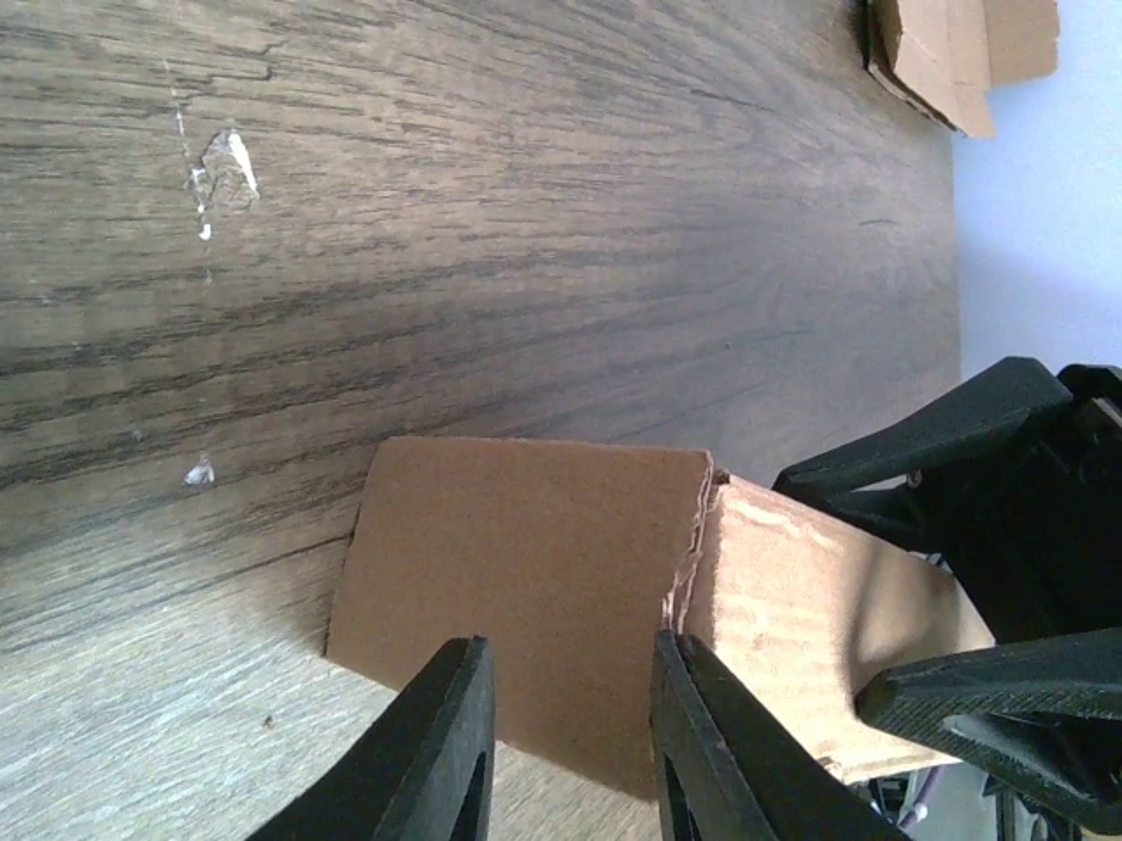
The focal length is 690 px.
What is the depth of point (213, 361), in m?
0.135
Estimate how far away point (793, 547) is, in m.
0.121
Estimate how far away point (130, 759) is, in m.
0.125
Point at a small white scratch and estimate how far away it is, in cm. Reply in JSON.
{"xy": [200, 473], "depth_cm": 13.4}
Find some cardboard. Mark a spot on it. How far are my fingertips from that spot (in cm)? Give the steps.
Where the fingertips would meet: at (572, 676), depth ≈ 9.5 cm
Cardboard: at (558, 551), depth ≈ 11.8 cm
Ahead = object depth - fingertip depth = 11.8 - 9.5 = 2.3 cm
Right of the fingertips ≈ -0.2 cm
Down from the fingertips ≈ -1.3 cm
Distance = sqrt(ahead^2 + right^2 + down^2) = sqrt(2.3^2 + (-0.2)^2 + (-1.3)^2) = 2.6 cm
